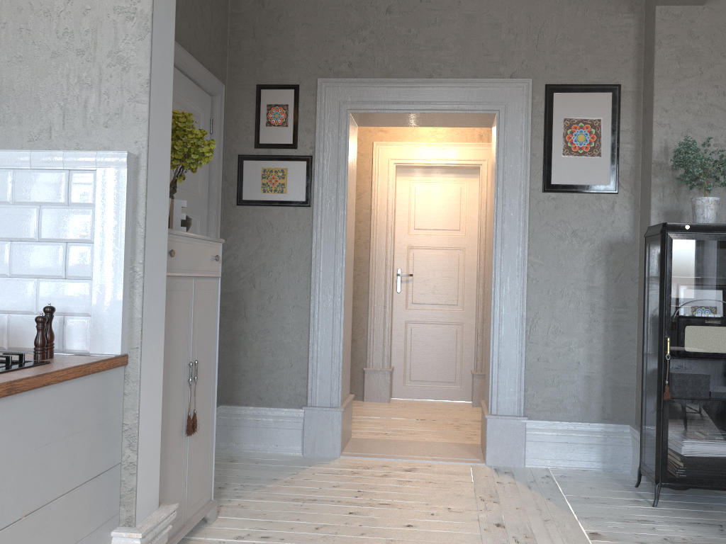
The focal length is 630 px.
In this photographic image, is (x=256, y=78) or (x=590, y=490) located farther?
(x=256, y=78)

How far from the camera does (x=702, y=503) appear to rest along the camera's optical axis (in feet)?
10.8

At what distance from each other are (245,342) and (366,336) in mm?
1889

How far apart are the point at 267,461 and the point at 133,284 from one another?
207cm

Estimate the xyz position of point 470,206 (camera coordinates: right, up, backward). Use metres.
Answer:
(0.76, 0.62, -5.91)

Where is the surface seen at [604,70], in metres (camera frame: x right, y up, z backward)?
(1.33, 1.25, -3.89)

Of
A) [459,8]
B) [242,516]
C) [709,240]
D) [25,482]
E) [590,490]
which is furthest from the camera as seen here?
[459,8]

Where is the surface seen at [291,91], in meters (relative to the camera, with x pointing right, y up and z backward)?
(-0.64, 1.16, -4.05)

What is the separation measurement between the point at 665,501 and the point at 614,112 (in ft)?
7.44

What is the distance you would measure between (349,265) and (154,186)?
2159 mm

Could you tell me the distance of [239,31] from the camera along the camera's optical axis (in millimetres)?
4086

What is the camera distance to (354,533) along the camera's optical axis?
9.10 ft

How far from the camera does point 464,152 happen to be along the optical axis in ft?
18.8

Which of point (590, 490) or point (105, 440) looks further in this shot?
point (590, 490)

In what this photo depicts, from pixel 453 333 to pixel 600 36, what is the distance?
116 inches

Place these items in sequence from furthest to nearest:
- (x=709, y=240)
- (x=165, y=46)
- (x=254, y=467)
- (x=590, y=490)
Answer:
(x=254, y=467) → (x=590, y=490) → (x=709, y=240) → (x=165, y=46)

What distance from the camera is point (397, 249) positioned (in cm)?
596

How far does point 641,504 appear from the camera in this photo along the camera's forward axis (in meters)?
3.25

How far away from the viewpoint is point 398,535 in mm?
2766

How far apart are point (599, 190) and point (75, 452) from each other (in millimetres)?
3183

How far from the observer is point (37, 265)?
6.74 ft

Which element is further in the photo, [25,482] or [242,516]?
[242,516]

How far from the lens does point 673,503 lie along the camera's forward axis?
10.7 ft
